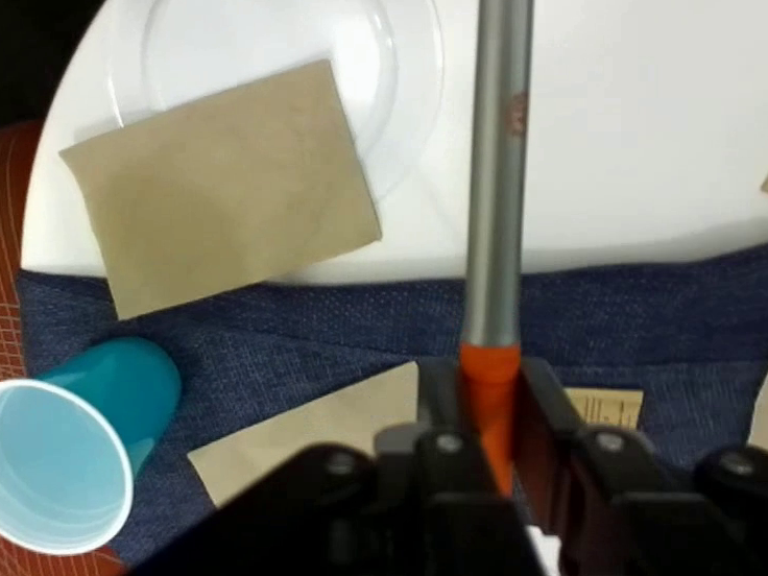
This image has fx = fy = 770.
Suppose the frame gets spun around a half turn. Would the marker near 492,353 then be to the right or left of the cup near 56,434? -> left
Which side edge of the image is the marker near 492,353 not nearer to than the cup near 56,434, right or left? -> left
